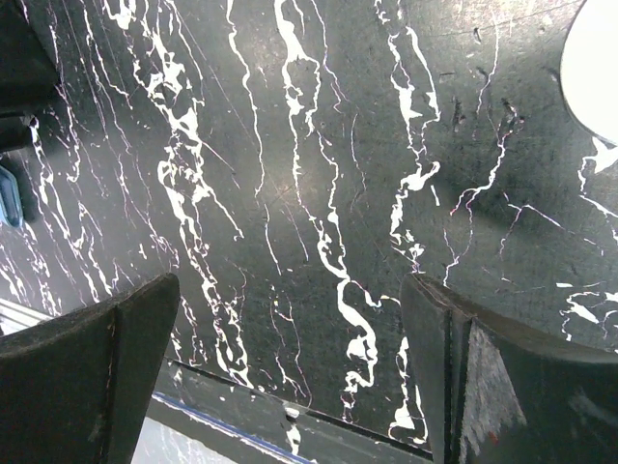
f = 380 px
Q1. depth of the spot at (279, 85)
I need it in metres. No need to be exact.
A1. Approximately 0.22 m

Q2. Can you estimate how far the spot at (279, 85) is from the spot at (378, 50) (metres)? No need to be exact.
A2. Approximately 0.06 m

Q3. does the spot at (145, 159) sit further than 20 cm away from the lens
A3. Yes

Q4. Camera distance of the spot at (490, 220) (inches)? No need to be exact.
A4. Approximately 7 in

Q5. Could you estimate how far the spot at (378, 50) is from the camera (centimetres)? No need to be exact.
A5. Approximately 18 cm

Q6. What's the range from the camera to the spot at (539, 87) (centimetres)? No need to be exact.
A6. Approximately 16 cm

